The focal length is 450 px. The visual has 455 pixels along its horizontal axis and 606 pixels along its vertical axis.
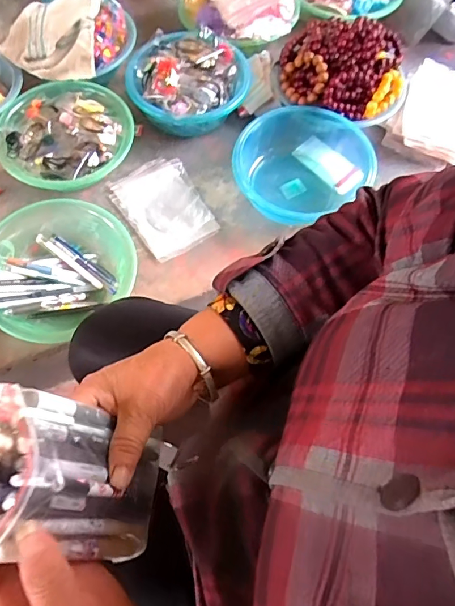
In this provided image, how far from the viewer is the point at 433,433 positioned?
0.205 meters

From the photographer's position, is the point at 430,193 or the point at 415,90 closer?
the point at 430,193

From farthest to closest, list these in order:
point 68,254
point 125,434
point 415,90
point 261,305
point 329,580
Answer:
point 415,90 → point 68,254 → point 261,305 → point 125,434 → point 329,580

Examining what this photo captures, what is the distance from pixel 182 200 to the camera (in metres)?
0.803

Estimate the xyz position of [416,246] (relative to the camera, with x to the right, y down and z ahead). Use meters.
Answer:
(0.120, -0.038, 0.324)

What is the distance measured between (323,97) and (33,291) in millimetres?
581

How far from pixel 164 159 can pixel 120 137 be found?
9.0cm

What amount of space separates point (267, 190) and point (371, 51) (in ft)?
0.936

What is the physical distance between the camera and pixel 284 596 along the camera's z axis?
22.4 centimetres

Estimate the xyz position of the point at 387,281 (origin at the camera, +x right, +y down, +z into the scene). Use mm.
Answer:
(91, -13, 289)

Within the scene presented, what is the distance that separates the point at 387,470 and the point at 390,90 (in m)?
0.810

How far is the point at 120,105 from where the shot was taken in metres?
0.815

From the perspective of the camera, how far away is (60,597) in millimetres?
213

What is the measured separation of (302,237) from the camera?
1.265ft

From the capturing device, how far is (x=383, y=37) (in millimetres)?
849

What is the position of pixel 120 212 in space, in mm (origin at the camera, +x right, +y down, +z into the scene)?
(-197, -161, 776)

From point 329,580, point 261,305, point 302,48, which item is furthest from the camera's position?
point 302,48

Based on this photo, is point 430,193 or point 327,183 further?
point 327,183

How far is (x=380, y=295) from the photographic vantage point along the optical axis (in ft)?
0.953

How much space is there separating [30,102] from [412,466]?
2.751 feet

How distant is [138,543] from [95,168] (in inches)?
24.48

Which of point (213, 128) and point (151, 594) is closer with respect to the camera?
point (151, 594)

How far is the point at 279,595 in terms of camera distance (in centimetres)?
22.7
